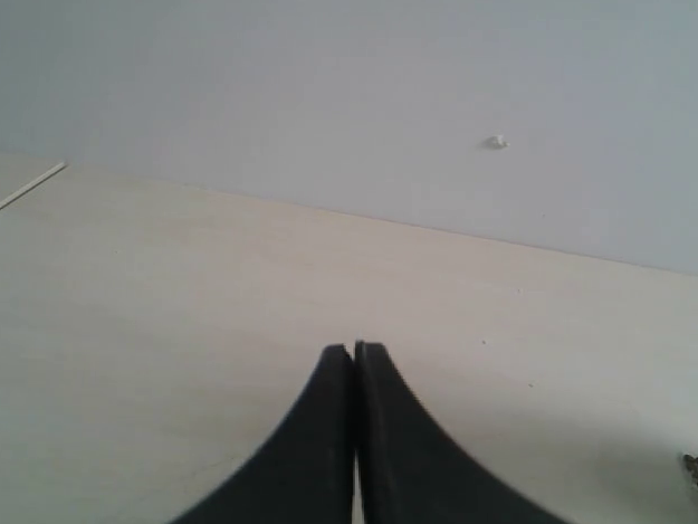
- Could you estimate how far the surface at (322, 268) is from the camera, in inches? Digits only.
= 22.5
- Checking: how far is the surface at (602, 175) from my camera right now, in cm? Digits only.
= 64.3
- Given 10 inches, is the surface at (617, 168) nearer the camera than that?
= No
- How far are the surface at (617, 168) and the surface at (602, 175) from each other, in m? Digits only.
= 0.017
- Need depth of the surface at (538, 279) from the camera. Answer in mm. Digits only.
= 627
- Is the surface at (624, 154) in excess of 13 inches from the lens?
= Yes
